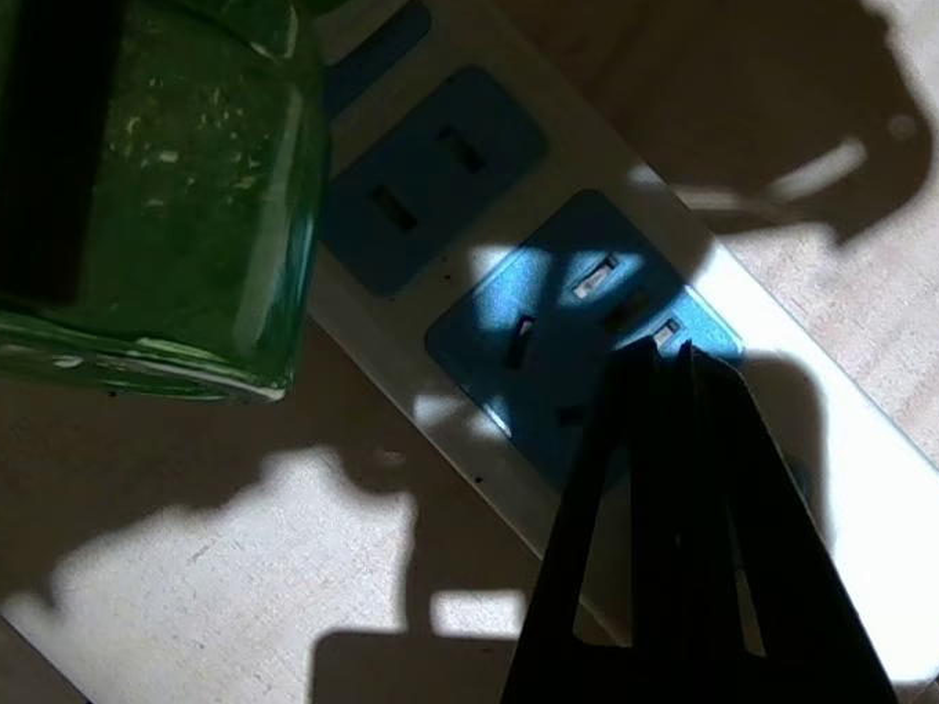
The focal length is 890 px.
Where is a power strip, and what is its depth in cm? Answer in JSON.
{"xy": [887, 516], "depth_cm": 12.9}
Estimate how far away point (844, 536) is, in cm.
12.8
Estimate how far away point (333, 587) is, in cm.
16.7
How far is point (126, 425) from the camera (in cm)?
16.9
